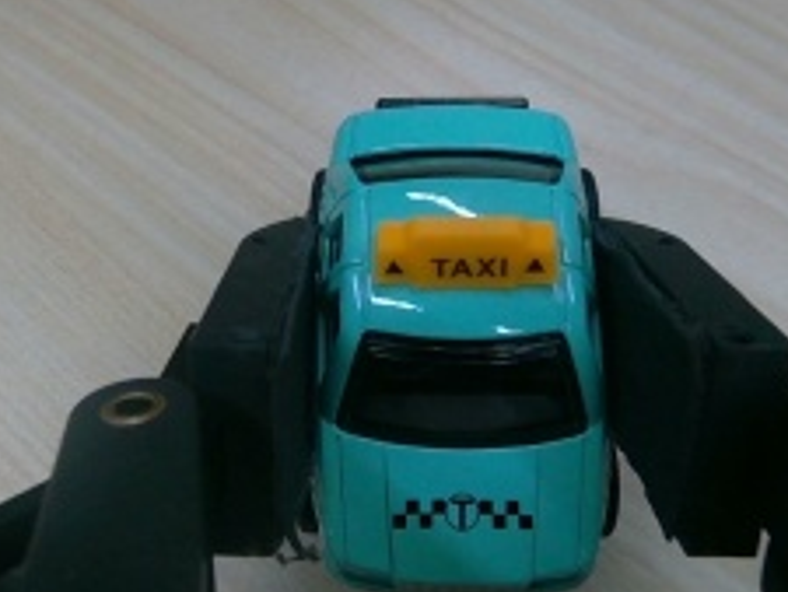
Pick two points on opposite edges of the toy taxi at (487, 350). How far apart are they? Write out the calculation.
True size ≈ 2.9 cm
Endpoints: (320, 350), (597, 350)
Apparent size = 597 - 320 = 277 px
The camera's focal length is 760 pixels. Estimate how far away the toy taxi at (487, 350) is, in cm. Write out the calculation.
Depth = focal length × true size / apparent size = 760 × 2.9 / 277 = 8.0 cm
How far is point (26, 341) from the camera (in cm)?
13.3
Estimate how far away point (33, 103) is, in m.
0.154
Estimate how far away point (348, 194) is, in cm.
8.7
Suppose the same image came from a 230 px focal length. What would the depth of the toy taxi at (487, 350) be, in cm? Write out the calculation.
Depth = focal length × true size / apparent size = 230 × 2.9 / 277 = 2.4 cm
